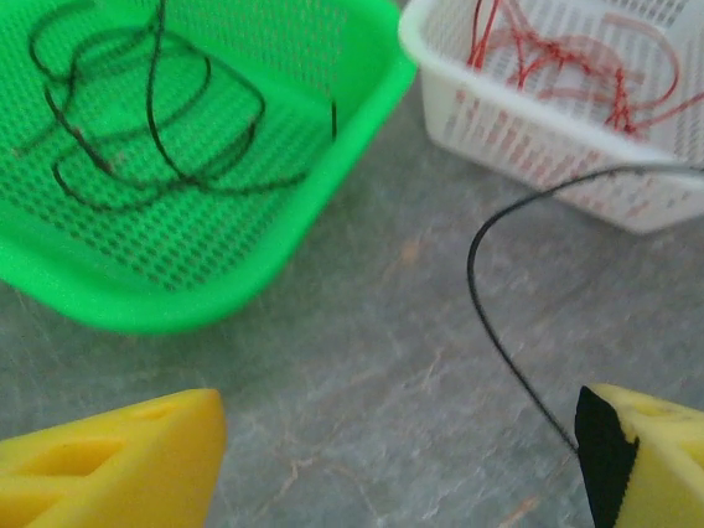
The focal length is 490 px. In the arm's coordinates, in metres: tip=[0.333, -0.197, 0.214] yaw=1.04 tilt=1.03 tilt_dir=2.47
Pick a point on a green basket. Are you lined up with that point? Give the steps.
Green basket: at (171, 264)
Going straight down, the gripper lands at: (322, 493)
Gap right in the picture ≈ -0.103 m
Gap up in the picture ≈ 0.126 m
Picture right, in the arm's axes = (cos(yaw), sin(yaw)) = (cos(1.04), sin(1.04)) = (0.506, 0.862)
Picture up, in the arm's axes = (-sin(yaw), cos(yaw)) = (-0.862, 0.506)
Move = gap right · picture right + gap up · picture up = -0.103 · (0.506, 0.862) + 0.126 · (-0.862, 0.506) = (-0.161, -0.025) m
New position = tip + move = (0.333, -0.197) + (-0.161, -0.025) = (0.172, -0.222) m
Length of the move = √((-0.161)² + (-0.025)²) = 0.163 m
Lined up (within 0.02 m)? 0.163 ≥ 0.02, so no
